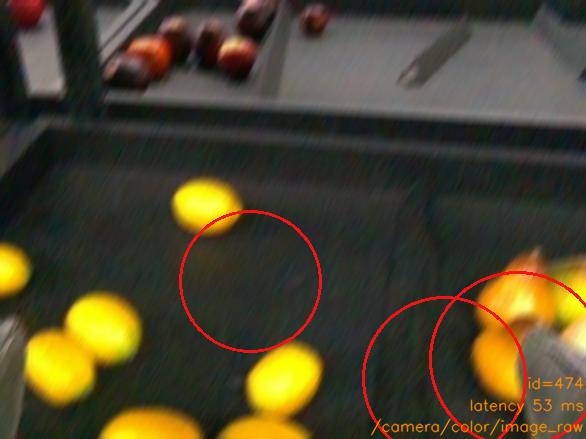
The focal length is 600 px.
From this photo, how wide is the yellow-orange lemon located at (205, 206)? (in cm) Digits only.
9.1

